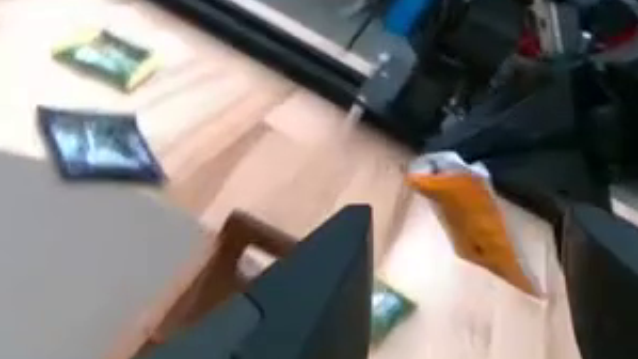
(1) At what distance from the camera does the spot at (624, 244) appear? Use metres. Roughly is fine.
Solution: Around 0.08 metres.
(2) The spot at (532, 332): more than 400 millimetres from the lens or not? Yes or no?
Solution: Yes.
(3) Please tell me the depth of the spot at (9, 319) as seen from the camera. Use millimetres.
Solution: Maybe 325 millimetres.
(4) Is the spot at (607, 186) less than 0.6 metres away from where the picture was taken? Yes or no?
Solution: Yes.
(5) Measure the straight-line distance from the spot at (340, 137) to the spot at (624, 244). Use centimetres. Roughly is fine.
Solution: I get 55 centimetres.
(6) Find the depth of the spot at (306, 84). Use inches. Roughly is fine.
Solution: 28 inches or so.
